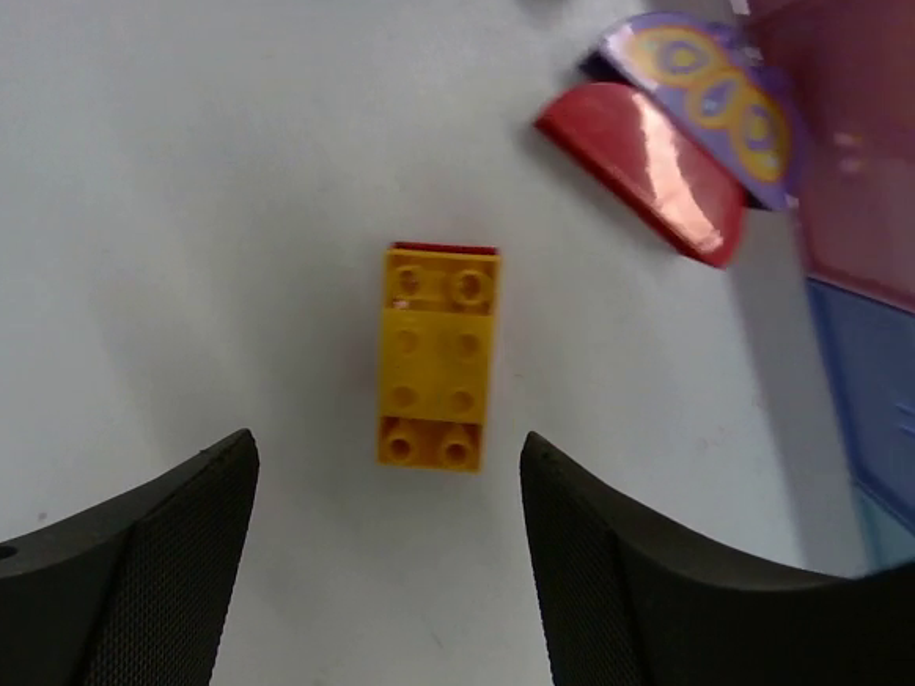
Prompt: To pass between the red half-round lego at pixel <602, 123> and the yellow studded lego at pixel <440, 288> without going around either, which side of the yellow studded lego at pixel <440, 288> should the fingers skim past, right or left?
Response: right

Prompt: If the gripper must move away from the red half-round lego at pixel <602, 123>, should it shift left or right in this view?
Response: left

